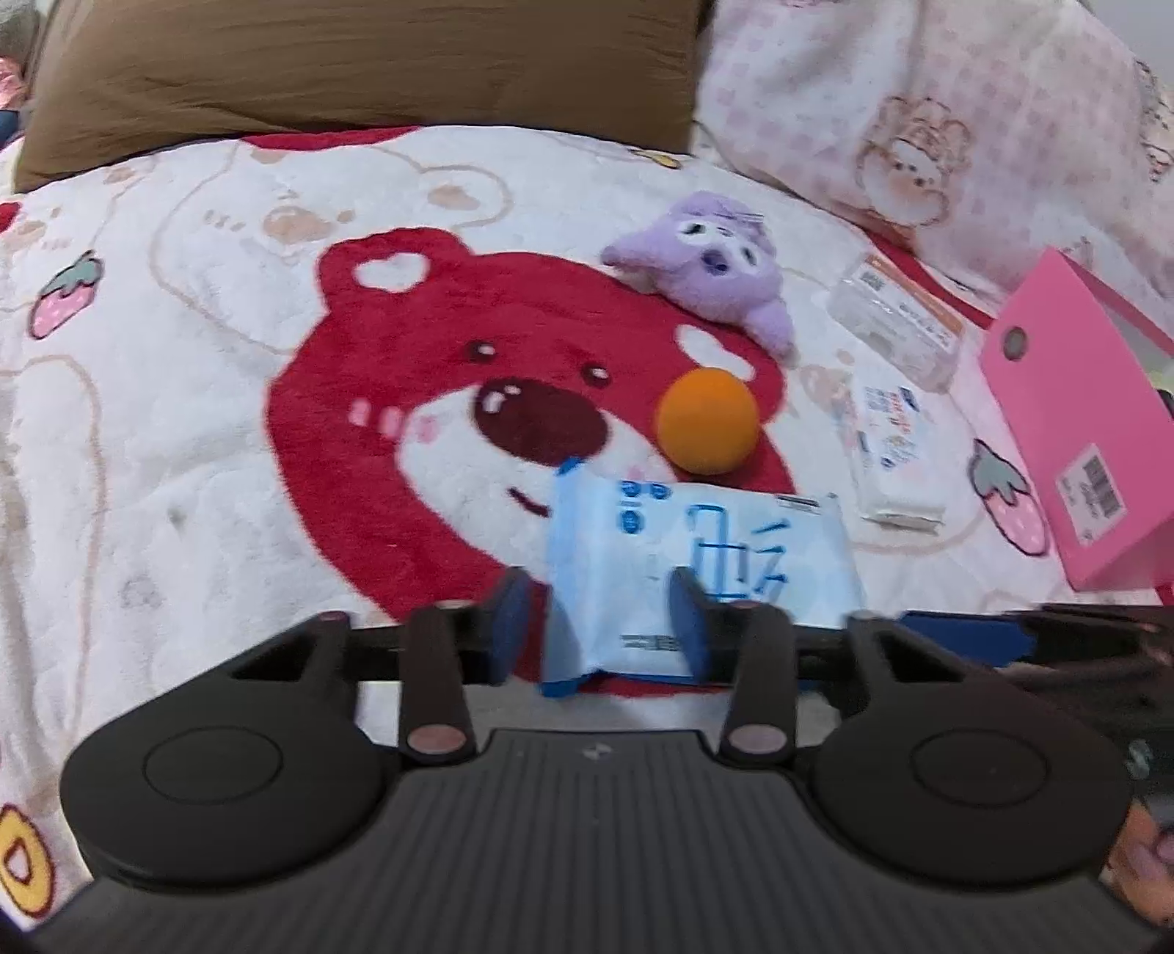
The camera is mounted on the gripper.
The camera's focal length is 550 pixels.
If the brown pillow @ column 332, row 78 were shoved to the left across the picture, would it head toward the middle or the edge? the edge
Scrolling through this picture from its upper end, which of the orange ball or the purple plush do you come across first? the purple plush
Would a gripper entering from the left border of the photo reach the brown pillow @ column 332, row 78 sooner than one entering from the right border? yes
